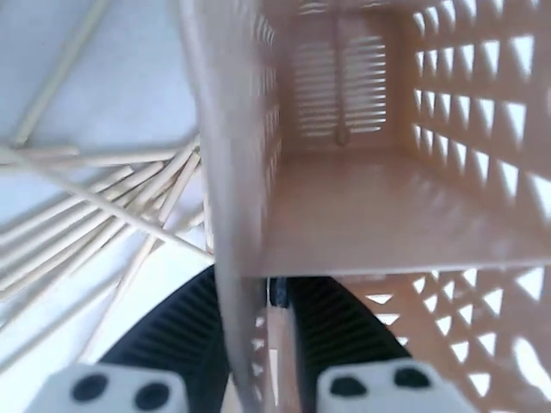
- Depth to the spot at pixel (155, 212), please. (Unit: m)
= 0.220
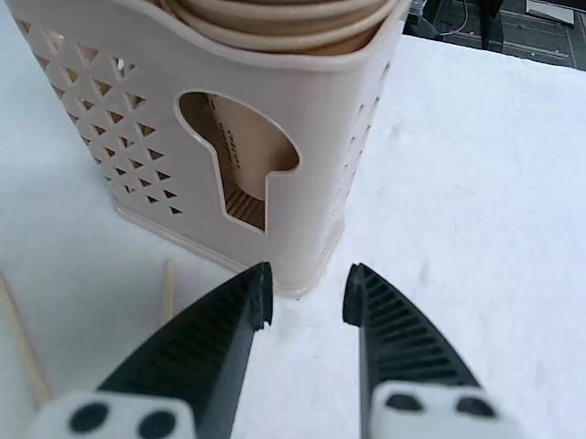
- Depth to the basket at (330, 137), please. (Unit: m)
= 0.136
